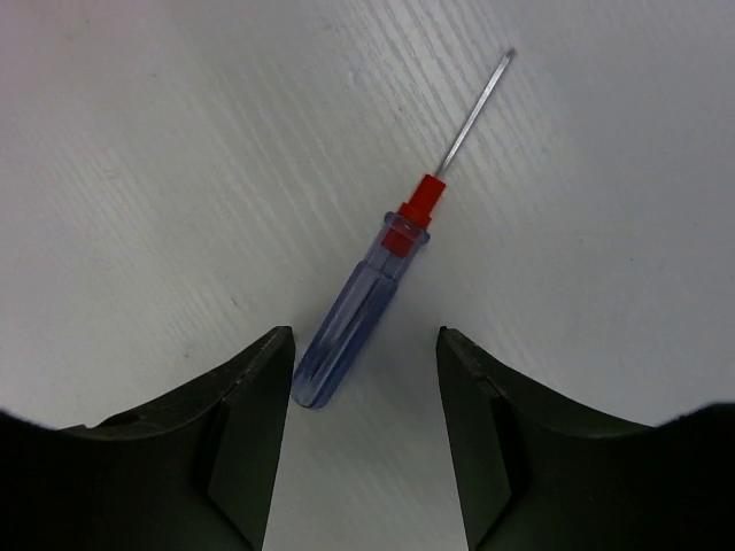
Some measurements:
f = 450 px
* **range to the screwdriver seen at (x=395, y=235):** 14.2 cm
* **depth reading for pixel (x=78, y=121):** 14.9 cm
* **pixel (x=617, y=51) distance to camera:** 13.7 cm
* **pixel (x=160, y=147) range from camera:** 14.8 cm
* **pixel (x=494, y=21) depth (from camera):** 13.8 cm
